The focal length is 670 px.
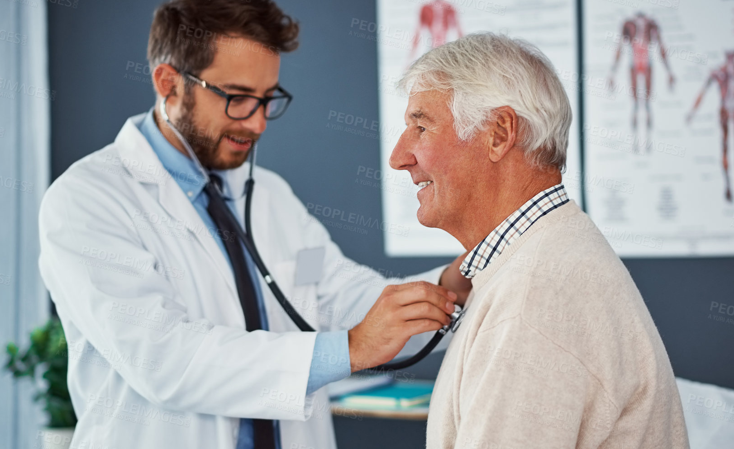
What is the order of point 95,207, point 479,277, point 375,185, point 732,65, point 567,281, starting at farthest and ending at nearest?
point 375,185 → point 732,65 → point 95,207 → point 479,277 → point 567,281

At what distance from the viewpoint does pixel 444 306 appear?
1.14m

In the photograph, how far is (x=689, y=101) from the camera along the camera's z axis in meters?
2.20

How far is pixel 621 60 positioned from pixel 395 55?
2.74 feet

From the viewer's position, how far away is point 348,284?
1.73 metres

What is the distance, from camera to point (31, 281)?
2918 millimetres

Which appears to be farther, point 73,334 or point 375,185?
point 375,185

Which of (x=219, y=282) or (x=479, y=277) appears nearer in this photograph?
(x=479, y=277)

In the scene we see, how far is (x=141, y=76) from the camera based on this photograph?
3.00m

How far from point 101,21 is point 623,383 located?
287 cm

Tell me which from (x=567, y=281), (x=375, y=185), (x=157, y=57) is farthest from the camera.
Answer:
(x=375, y=185)

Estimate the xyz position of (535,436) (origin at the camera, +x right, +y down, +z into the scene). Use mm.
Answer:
(209, 262, 830)

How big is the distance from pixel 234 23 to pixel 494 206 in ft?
2.70

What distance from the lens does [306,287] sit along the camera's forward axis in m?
1.67

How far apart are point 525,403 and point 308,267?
891 mm

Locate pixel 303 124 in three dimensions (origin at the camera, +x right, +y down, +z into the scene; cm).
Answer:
(-27, -42, 280)

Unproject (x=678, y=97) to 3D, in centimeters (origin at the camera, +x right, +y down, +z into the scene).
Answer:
(104, -42, 222)

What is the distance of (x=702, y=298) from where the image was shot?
7.37ft

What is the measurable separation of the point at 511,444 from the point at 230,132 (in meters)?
1.02

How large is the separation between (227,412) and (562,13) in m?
1.83

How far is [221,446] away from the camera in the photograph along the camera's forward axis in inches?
52.3

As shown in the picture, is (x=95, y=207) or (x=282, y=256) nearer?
(x=95, y=207)

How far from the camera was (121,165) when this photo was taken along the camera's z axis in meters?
1.50
